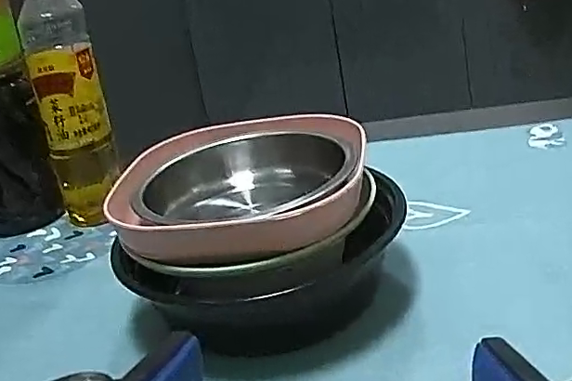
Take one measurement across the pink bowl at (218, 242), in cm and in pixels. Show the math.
Physical size ≈ 13.7 cm
Edge pixels: (105, 214), (363, 171)
Apparent size = √((363 - 105)² + (214 - 171)²) = 262 px
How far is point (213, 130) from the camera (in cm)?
42.3
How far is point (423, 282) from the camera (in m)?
0.39
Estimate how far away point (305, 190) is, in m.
0.40
